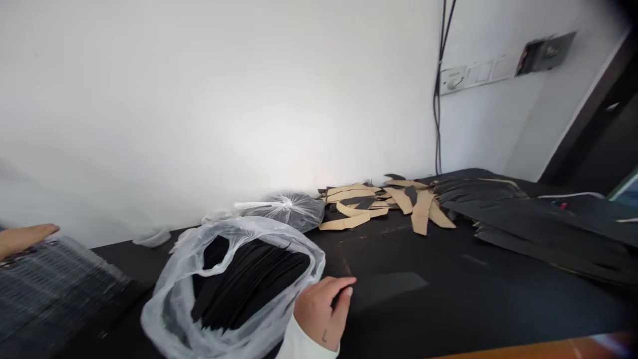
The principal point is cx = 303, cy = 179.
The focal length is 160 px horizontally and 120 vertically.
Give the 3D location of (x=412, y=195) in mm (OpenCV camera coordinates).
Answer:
(406, 78, 590)

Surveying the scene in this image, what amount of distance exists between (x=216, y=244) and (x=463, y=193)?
0.803 metres

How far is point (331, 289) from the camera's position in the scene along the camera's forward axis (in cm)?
25.6

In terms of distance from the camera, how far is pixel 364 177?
2.390 ft

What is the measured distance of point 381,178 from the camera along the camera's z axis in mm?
729

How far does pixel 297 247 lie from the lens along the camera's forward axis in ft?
1.501

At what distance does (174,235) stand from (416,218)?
1.029m

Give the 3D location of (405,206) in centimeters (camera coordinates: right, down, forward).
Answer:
(35.5, 12.6, 55.4)

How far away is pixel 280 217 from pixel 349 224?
236 millimetres

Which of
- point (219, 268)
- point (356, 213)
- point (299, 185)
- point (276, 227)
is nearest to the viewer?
point (219, 268)

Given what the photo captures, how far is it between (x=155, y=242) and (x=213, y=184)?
1.328 ft

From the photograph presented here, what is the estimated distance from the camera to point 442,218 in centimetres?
47.0

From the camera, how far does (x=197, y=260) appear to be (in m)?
0.437

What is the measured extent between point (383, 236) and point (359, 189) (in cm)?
26.6

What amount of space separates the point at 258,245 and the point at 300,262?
0.468 feet

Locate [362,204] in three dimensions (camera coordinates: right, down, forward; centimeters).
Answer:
(22.7, 12.9, 61.0)

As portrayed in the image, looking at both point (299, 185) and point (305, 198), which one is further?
point (299, 185)

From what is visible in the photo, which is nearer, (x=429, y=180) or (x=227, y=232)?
(x=227, y=232)

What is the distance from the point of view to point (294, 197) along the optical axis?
0.619 metres

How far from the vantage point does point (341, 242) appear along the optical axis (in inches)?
19.20

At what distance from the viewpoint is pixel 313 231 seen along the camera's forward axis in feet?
1.871

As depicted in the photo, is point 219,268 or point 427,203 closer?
point 219,268

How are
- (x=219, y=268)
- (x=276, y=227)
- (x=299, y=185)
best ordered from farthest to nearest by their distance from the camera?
(x=299, y=185) > (x=276, y=227) > (x=219, y=268)
